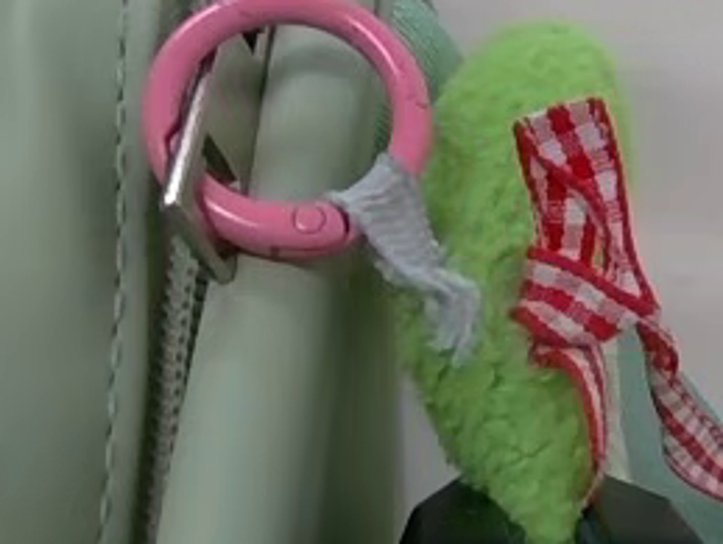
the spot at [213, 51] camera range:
3.6 inches.
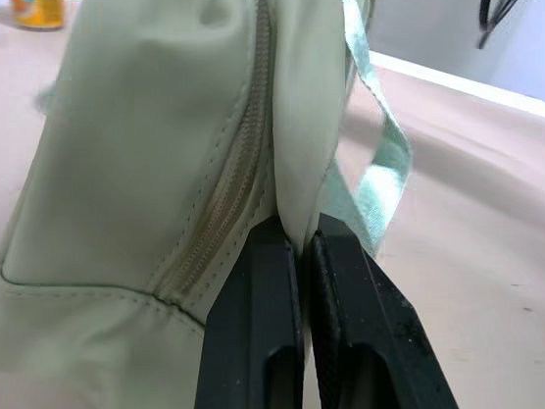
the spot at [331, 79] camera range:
3.2 inches.
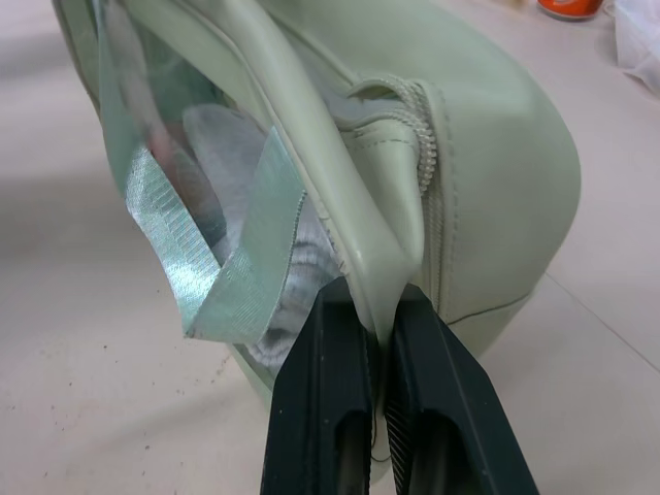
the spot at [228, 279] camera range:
5.0 inches.
